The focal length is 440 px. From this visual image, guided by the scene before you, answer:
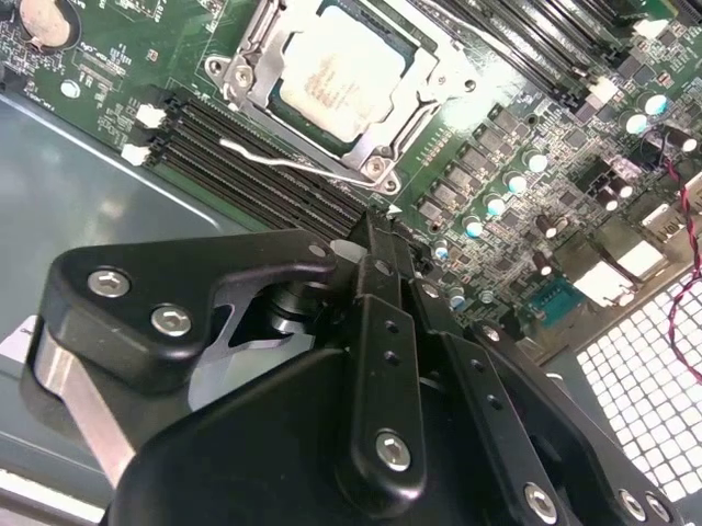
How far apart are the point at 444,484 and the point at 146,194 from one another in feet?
0.620

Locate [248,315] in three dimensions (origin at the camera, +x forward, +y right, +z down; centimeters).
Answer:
(10.7, -2.5, 1.3)

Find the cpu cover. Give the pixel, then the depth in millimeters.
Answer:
[423, 107], 185 millimeters

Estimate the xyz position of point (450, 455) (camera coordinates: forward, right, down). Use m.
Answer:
(0.075, 0.017, 0.034)

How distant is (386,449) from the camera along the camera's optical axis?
0.062 metres

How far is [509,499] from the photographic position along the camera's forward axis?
6.2cm

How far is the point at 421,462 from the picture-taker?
6.3 centimetres

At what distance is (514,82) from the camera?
0.597 feet

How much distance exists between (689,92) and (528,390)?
163mm

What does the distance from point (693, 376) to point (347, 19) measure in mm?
188

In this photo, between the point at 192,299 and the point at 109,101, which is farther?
the point at 109,101

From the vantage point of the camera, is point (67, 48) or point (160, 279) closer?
point (160, 279)

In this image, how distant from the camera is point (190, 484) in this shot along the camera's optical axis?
52 mm

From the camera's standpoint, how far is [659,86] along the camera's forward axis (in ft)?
0.587

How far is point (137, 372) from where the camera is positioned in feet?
0.214

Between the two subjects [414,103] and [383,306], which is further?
[414,103]

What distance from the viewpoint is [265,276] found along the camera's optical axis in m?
0.095

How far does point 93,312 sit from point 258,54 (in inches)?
5.86

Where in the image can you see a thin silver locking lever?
[273, 161]
